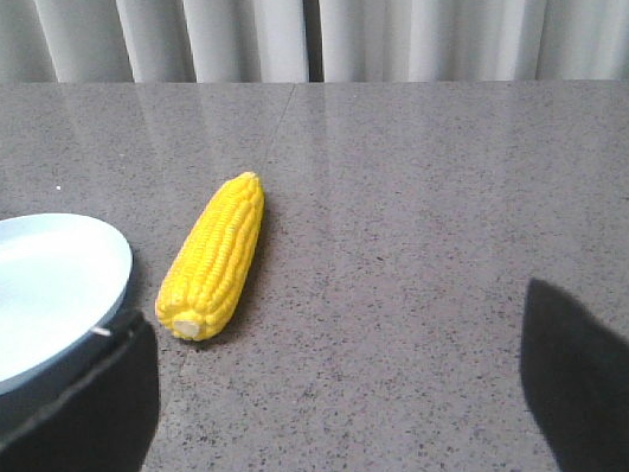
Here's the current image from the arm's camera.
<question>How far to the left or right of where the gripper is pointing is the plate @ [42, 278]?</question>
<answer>Left 8.9 in.</answer>
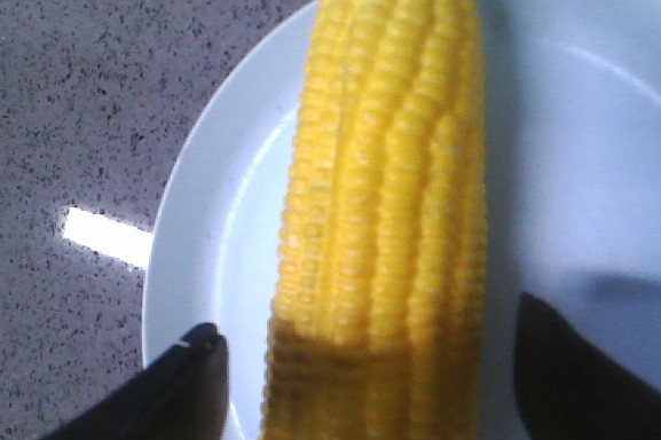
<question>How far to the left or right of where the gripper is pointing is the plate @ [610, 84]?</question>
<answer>Right 2.2 in.</answer>
